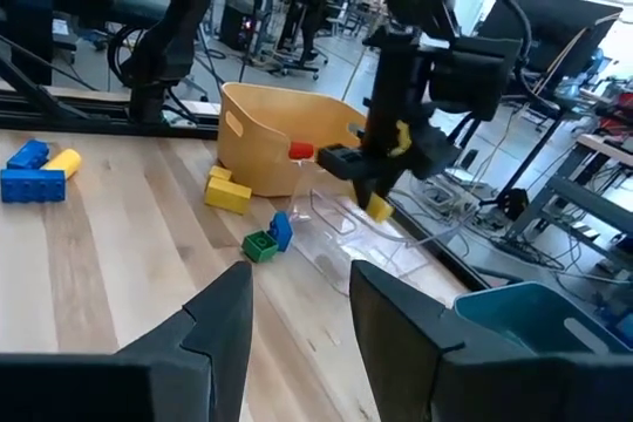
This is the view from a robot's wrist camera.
The yellow cylinder near (x=66, y=163) lies, in relation to the yellow block near (x=227, y=195), on the left side of it in the image.
The green studded block near (x=259, y=244), when compared with the yellow cylinder near (x=66, y=163) in the photo, sits on the right.
The answer for where the green studded block near (x=259, y=244) is vertically in the image relative to the yellow cylinder near (x=66, y=163) is down.
Horizontal centring requires the blue block near (x=27, y=185) to move toward the right.
